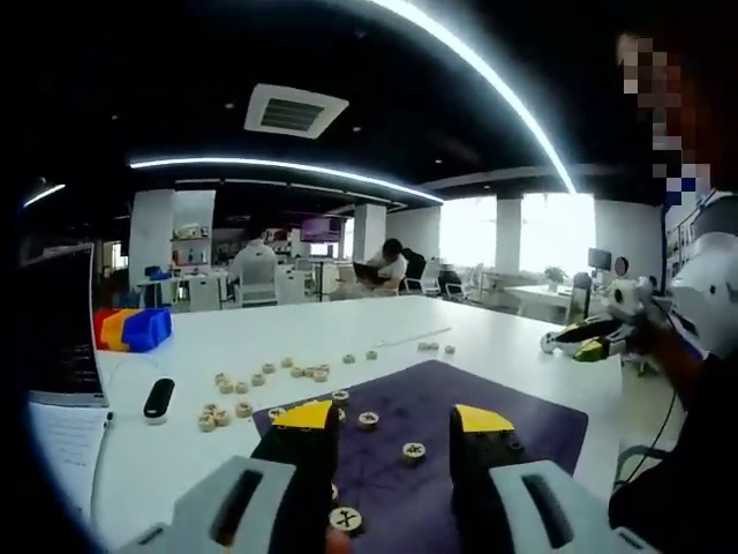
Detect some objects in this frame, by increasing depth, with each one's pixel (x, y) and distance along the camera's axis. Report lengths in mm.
- dark purple mat: [383, 419], 315 mm
- white office chair: [257, 279], 2460 mm
- laptop: [362, 271], 2550 mm
- green potted plant: [555, 276], 2707 mm
- white office chair: [428, 284], 3926 mm
- white office chair: [472, 281], 4688 mm

